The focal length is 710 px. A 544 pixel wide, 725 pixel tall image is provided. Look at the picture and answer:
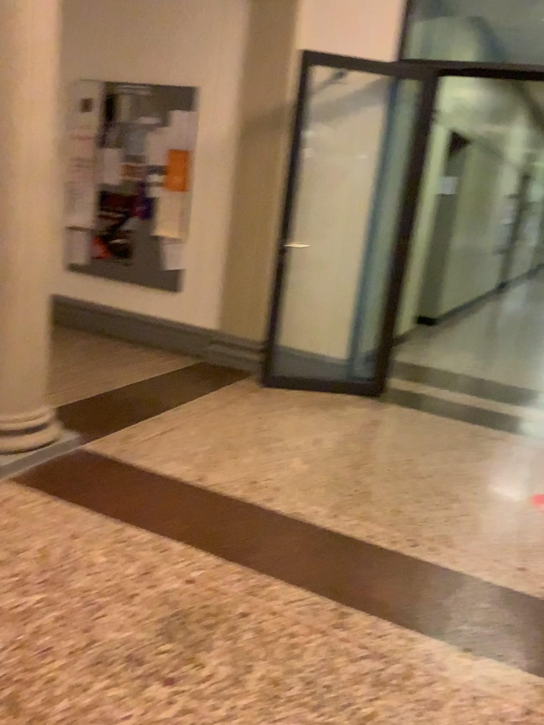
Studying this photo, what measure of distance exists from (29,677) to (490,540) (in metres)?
2.07

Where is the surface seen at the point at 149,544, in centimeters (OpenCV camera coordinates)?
(-48, 71, 278)

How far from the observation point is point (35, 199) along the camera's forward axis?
3133 millimetres

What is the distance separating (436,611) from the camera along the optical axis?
258 cm

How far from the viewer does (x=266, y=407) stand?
185 inches

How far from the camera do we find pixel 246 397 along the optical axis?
15.9ft

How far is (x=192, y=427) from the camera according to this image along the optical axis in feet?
13.6

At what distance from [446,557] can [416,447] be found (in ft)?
4.42

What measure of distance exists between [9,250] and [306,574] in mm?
1866

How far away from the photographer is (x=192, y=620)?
233 cm

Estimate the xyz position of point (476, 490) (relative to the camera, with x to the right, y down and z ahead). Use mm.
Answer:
(1079, 676, 3766)

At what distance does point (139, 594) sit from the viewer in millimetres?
2441

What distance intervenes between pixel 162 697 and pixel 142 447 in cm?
190

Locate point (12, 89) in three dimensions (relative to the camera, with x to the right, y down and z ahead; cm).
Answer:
(-109, -114, 298)

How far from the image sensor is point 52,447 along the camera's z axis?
3.53 metres

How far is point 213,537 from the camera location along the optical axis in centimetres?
291

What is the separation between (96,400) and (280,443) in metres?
1.20

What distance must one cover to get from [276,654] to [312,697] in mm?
212
